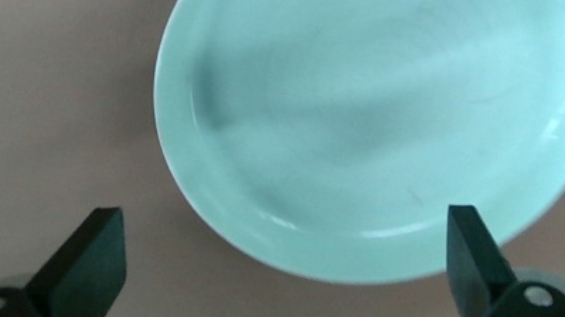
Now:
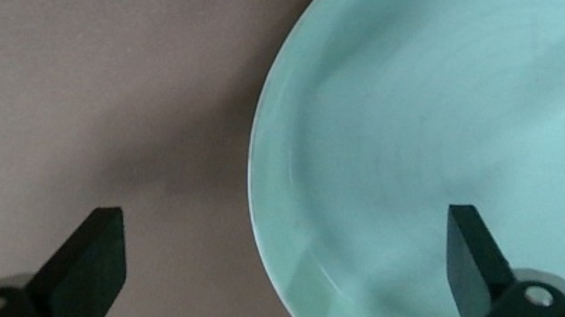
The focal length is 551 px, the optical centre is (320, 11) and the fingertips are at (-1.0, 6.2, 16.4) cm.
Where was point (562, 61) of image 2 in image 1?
[434, 27]
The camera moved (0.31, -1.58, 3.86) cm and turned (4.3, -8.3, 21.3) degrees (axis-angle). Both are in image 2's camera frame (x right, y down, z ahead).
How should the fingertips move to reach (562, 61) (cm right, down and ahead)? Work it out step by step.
Match in image 1: (434, 27)
Lens distortion: small
Without the rotation = (434, 27) rotated by (-4.3, 8.3, -21.3) degrees = (525, 10)
Shift in y = 10 - 61 = -51 px
Pixels from centre = 10 - 11 = -1 px
Depth = (focal length · move down - pixels from centre · move ahead) / shift = (551 · (-1.58) - (-1) · 3.86) / (-51) = (-870.58 - (-3.86)) / (-51) = -866.72 / (-51) = 17.0 cm
Right of the camera = (x - centre x) · depth / focal length = (562 - 320) · 17.0 / 551 = 7.5 cm
Down from the camera = (y - centre y) · depth / focal length = (61 - 11) · 17.0 / 551 = 1.5 cm
From the fingertips = (right, down, depth) - fingertips = (7.5, 1.5, 17.0) - (-1.0, 6.2, 16.4) = (8.5, -4.7, 0.6) cm
Between the fingers? no
